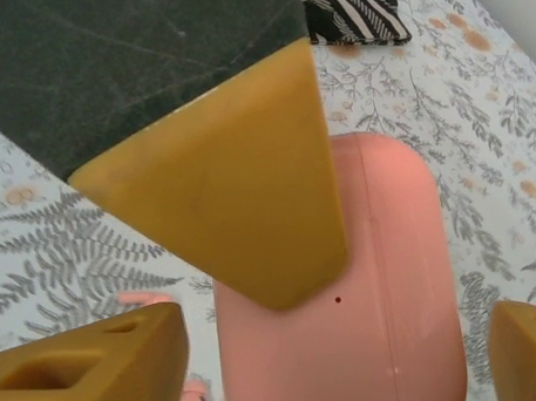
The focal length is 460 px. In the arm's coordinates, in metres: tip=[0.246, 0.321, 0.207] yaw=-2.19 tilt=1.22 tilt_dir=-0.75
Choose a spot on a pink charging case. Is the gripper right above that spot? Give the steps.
Pink charging case: at (364, 361)
Spot straight below the gripper: (338, 326)
Offset right in the image ≈ 0.000 m
Offset up in the image ≈ -0.011 m
Image right, in the arm's axes = (cos(yaw), sin(yaw)) = (cos(-2.19), sin(-2.19)) = (-0.580, -0.814)
Image up, in the arm's axes = (-sin(yaw), cos(yaw)) = (0.814, -0.580)
Move = offset right × image right + offset up × image up = 0.000 × (-0.580, -0.814) + (-0.011) × (0.814, -0.580) = (-0.009, 0.006) m
New position = tip + move = (0.246, 0.321) + (-0.009, 0.006) = (0.237, 0.327) m
Distance to move = √((-0.009)² + 0.006²) = 0.011 m
Lined up (within 0.02 m)? 0.011 < 0.02, so yes
